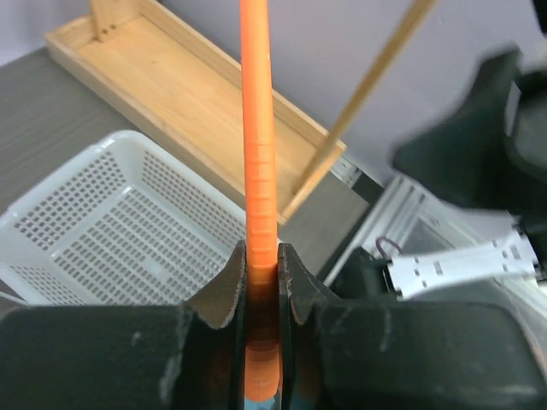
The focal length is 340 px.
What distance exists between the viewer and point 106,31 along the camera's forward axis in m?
0.69

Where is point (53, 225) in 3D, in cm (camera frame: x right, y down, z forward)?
(-33.0, 2.7, 49.6)

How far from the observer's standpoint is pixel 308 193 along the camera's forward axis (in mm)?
625

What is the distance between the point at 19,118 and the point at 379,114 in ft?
2.23

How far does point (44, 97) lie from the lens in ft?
2.07

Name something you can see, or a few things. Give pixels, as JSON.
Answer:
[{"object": "hanger", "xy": [256, 128]}]

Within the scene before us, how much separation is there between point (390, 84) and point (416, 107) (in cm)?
6.5

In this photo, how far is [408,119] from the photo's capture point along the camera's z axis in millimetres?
644

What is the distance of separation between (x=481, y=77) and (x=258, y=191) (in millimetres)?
170

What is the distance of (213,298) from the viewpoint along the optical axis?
85mm

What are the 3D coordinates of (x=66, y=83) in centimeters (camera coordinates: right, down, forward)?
(-41.0, -24.4, 65.5)

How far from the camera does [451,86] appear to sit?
21.96 inches

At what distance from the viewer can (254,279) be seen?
0.380ft

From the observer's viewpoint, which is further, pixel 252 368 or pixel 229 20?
pixel 229 20

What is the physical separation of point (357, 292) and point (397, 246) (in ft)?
0.77

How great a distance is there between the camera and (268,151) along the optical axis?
0.12 metres

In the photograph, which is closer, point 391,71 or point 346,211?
point 391,71

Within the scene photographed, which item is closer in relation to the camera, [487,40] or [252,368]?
[252,368]
